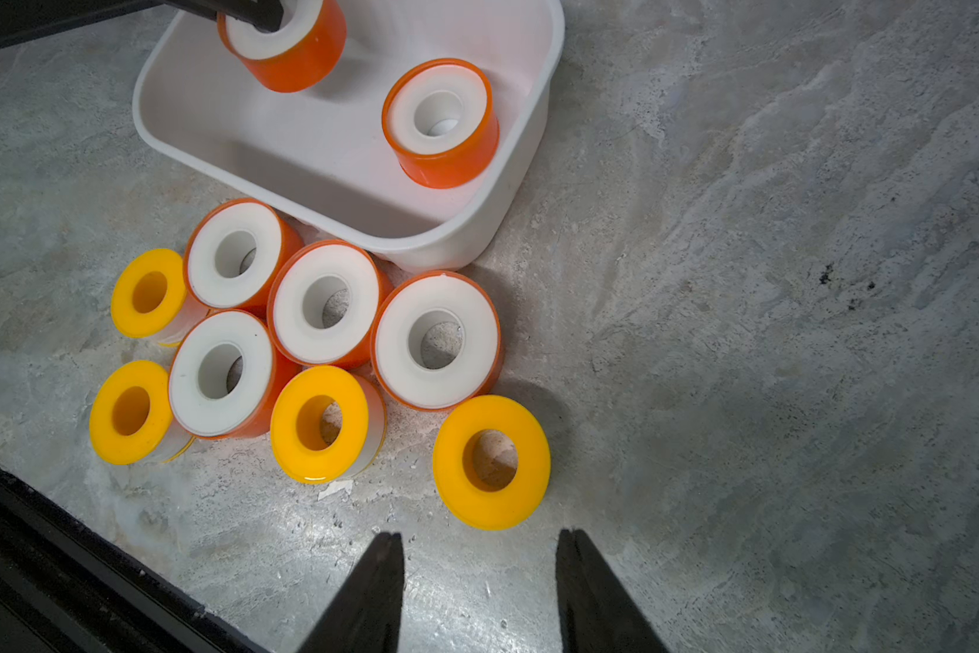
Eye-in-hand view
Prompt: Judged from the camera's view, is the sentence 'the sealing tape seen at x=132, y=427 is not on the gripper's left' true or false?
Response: False.

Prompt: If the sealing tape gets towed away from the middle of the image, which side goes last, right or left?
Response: Right.

